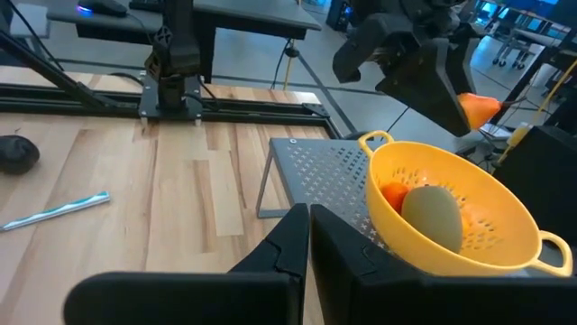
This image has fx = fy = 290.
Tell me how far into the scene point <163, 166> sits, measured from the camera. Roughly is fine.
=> 52 cm.
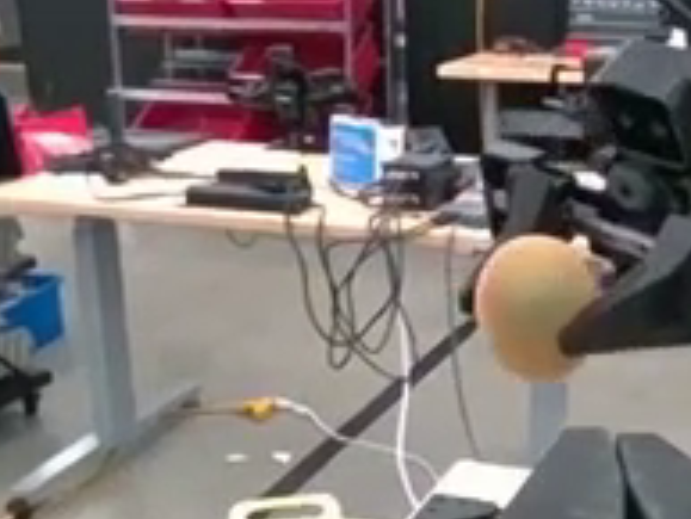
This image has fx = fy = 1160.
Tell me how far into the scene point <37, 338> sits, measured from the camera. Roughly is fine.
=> 359 cm.
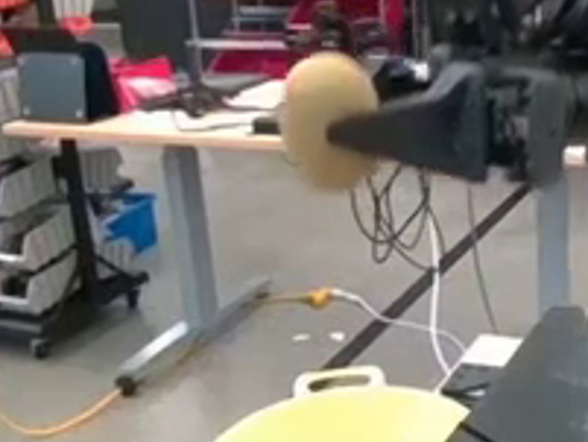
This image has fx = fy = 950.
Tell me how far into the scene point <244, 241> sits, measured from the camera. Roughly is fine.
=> 396 cm.
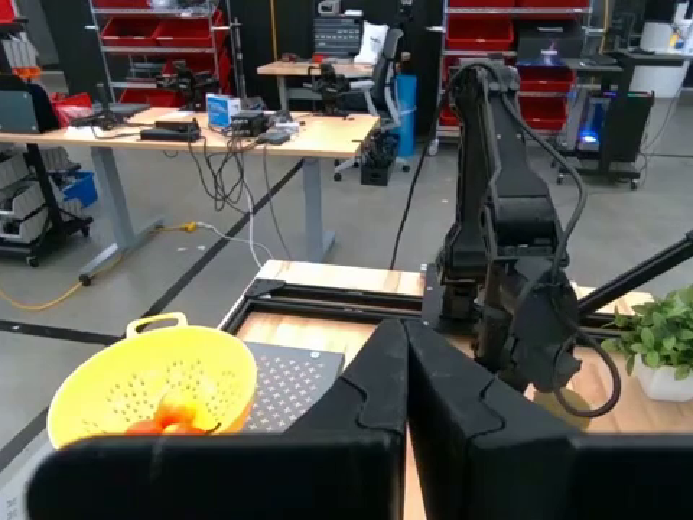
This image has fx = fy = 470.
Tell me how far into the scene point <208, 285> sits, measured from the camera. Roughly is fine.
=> 251 cm.
